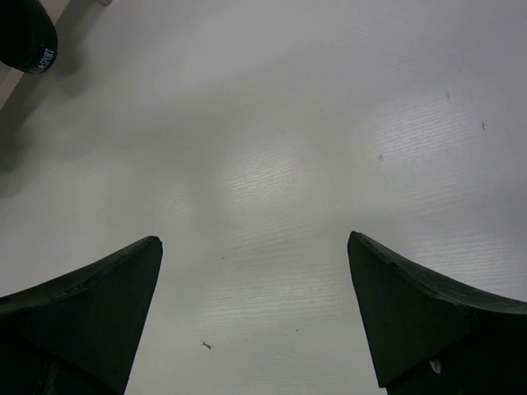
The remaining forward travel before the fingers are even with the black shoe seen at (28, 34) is 10.1 in.
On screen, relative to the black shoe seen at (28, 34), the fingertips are lower.
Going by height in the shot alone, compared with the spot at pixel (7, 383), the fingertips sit higher.
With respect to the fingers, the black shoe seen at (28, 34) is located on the left.
